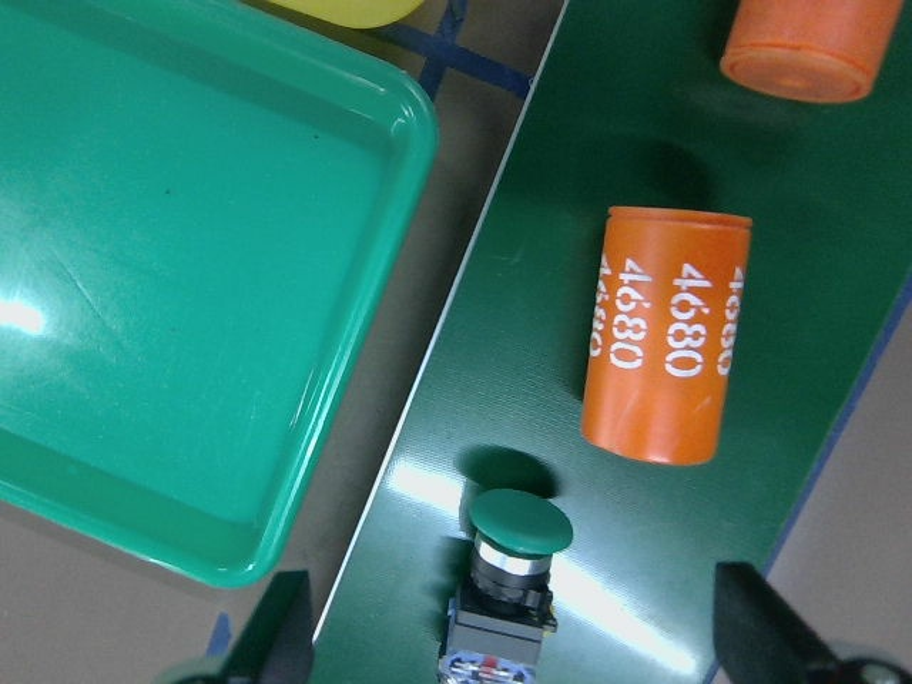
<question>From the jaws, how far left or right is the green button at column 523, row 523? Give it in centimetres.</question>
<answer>Around 1.1 cm to the right.</answer>
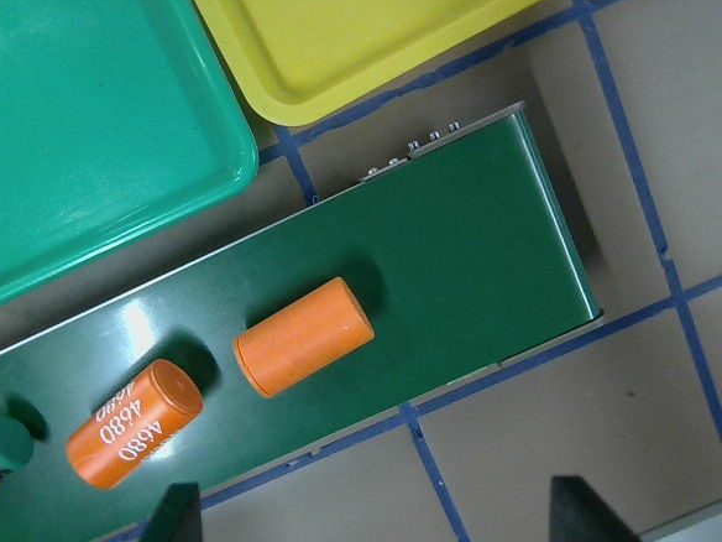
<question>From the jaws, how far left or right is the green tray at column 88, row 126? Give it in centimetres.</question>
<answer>Around 19.1 cm to the left.</answer>
